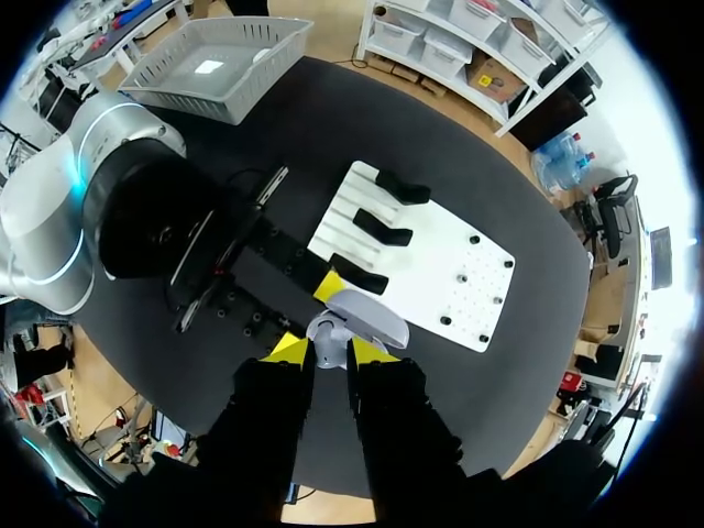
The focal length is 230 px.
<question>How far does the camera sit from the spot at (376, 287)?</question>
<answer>24.1 cm</answer>
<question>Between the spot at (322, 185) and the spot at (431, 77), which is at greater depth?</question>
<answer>the spot at (431, 77)</answer>
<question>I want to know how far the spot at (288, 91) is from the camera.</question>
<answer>30.4 cm</answer>
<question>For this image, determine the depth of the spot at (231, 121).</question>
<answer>27.9 cm</answer>
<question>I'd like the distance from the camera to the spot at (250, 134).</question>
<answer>28.9 cm</answer>
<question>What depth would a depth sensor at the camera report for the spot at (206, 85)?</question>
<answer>29.7 cm</answer>
